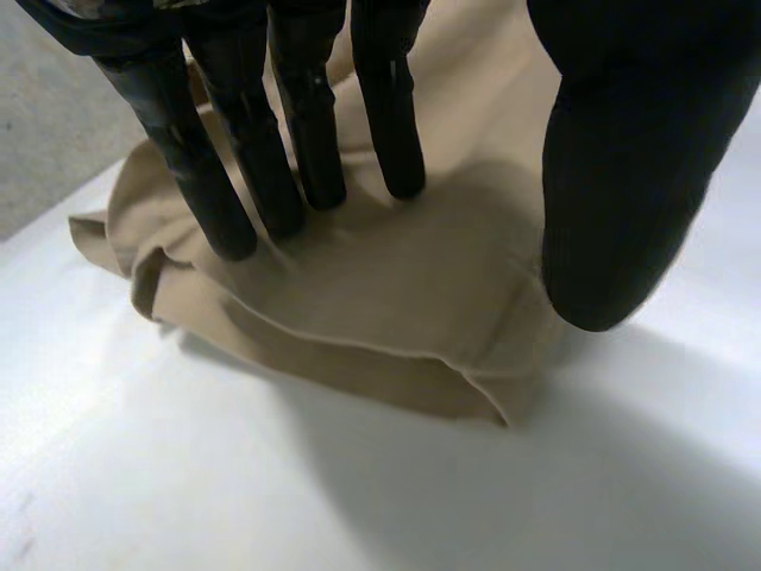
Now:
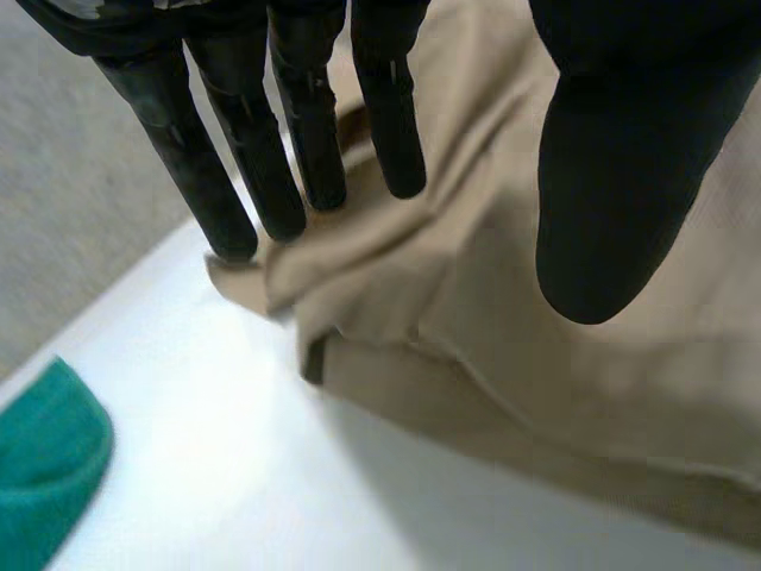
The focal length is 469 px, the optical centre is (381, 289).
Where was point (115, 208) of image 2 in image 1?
[15, 156]
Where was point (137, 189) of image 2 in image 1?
[41, 138]
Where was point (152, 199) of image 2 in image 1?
[59, 150]
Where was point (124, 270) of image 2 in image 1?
[22, 223]
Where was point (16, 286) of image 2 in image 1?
out of view
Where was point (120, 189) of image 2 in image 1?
[21, 136]
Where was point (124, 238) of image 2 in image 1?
[24, 189]
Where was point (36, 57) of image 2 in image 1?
out of view
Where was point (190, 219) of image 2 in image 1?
[101, 176]
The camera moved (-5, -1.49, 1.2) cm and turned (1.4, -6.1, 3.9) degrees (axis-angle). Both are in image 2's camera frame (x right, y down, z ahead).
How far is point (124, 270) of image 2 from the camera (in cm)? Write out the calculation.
Match in image 1: (22, 223)
Lens distortion: small
With the camera's turn undone = (22, 223) rotated by (-1.4, 6.1, -3.9) degrees = (93, 260)
Shift in x = 93 - 124 = -31 px
Pixels from centre = 93 - 381 = -288 px
Depth = (focal length * move right - pixels from centre * move ahead) / shift = (469 * (-5) - (-288) * 1.2) / (-31) = (-2345 - (-345.6)) / (-31) = -1999.4 / (-31) = 64.5 cm
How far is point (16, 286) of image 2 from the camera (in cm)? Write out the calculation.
Match in image 1: out of view, so can't triangulate
Depth by eye ≈ 59.0 cm
